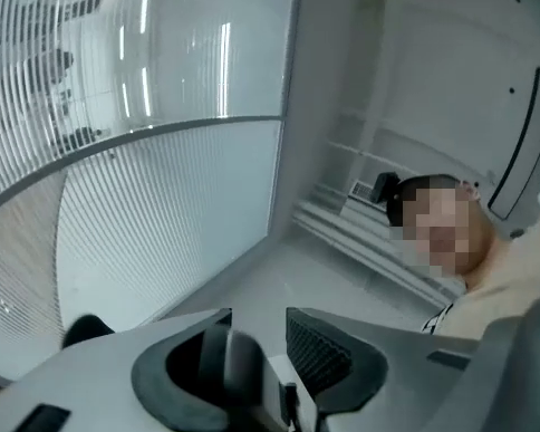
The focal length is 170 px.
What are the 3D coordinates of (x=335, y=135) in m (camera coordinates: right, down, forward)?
(0.693, -0.858, 1.655)

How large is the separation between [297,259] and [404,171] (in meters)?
1.428

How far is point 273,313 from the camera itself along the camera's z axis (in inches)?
54.96

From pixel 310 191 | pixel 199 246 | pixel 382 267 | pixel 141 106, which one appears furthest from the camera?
pixel 310 191

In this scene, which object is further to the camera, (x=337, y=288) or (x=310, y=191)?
(x=310, y=191)

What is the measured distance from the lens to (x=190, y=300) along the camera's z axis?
1169 millimetres

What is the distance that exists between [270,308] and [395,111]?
7.061ft

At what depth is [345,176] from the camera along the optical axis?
5.845 feet

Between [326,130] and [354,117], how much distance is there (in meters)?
0.311

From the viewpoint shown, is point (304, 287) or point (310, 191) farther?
point (310, 191)

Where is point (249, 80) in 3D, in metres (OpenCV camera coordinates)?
(-0.096, -0.682, 0.724)

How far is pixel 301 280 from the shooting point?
166.5cm

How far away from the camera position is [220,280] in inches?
55.23

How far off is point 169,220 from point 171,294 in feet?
1.969

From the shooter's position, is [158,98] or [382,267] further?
[382,267]

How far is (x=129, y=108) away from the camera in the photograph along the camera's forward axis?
0.413 meters

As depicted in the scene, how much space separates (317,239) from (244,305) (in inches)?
47.69

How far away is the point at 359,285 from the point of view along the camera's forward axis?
1.668m

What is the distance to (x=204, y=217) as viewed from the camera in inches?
37.61

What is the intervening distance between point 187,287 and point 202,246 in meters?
0.374

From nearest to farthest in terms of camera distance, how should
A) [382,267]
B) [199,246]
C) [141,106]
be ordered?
[141,106]
[199,246]
[382,267]

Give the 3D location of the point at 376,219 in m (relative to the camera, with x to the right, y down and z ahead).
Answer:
(1.045, 0.021, 1.506)

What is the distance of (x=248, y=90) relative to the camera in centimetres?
75.3
